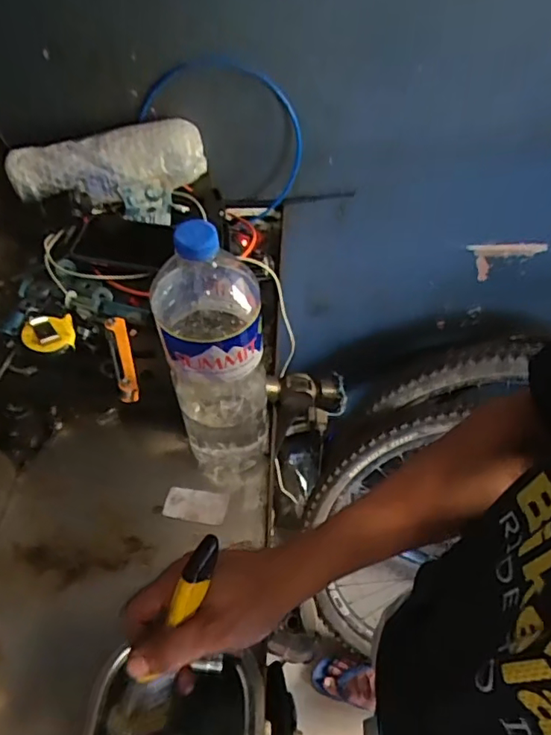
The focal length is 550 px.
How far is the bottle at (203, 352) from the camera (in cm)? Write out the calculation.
Edges: (181, 223), (252, 468)
Physical size across the line of sight ~ 24.3 cm
Apparent size = sqrt((252 - 181)**2 + (468 - 223)**2) = 255 px
Distance from the camera = focal length * physical size / apparent size = 550 * 24.3 / 255 = 52.4 cm
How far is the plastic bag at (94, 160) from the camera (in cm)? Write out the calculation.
Edges: (11, 184), (203, 149)
Physical size across the line of sight ~ 26.1 cm
Apparent size = sqrt((203 - 11)**2 + (184 - 149)**2) = 195 px
Distance from the camera = focal length * physical size / apparent size = 550 * 26.1 / 195 = 73.6 cm
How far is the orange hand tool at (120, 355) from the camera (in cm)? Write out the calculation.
Edges: (113, 317), (133, 403)
Physical size across the line of sight ~ 10.1 cm
Apparent size = sqrt((133 - 113)**2 + (403 - 317)**2) = 88 px
Distance from the camera = focal length * physical size / apparent size = 550 * 10.1 / 88 = 63.1 cm
